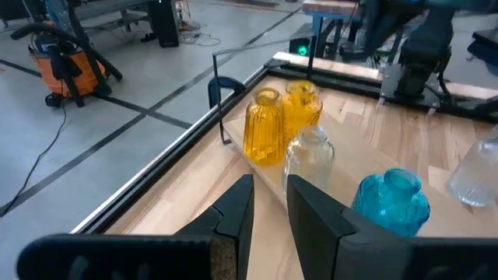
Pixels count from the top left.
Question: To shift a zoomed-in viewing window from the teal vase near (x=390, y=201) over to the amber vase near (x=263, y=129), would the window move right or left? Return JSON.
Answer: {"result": "left"}

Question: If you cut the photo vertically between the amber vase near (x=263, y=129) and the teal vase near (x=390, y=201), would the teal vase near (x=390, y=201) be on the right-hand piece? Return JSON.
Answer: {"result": "yes"}

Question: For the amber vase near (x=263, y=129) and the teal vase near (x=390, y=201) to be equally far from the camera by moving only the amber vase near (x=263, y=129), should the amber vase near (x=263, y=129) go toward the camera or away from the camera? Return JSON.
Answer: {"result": "toward the camera"}

